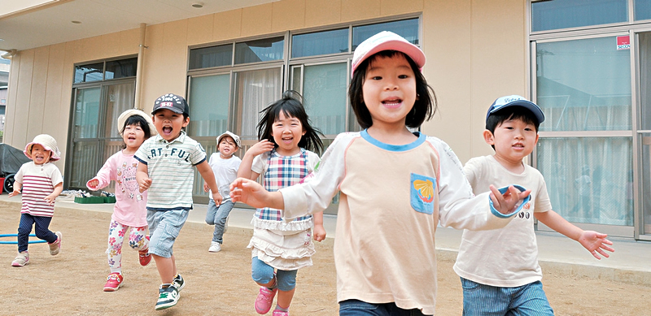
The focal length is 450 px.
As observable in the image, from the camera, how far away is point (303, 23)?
344 inches

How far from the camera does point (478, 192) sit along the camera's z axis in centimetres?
213

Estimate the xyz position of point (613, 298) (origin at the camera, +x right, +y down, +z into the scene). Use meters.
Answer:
(2.40, 1.17, 3.74)

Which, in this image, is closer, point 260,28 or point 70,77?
point 260,28

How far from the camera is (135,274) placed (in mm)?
4188

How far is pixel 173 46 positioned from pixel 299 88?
3672 mm

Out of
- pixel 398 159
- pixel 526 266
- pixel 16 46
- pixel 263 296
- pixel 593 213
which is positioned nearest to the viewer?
pixel 398 159

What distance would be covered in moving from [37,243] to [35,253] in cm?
31

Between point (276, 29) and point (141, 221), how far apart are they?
6191 mm

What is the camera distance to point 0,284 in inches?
142

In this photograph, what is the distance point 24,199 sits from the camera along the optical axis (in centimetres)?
442

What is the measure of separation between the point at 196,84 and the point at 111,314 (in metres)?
7.89

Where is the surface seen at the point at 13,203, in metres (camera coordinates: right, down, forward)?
(-7.06, 1.03, 10.16)

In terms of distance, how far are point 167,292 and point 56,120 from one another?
39.0 feet

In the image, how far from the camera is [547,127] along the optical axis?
6594 mm

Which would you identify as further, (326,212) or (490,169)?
(326,212)

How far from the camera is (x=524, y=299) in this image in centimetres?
189

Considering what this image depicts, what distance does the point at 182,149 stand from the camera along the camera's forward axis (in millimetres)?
3369

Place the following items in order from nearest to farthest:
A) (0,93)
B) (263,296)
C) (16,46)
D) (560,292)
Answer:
1. (263,296)
2. (560,292)
3. (16,46)
4. (0,93)

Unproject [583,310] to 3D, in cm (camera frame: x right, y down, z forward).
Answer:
(192, 114, 333)

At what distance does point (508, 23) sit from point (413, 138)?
6.03m

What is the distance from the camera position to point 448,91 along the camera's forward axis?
7.20m

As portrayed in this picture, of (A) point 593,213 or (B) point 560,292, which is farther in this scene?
(A) point 593,213
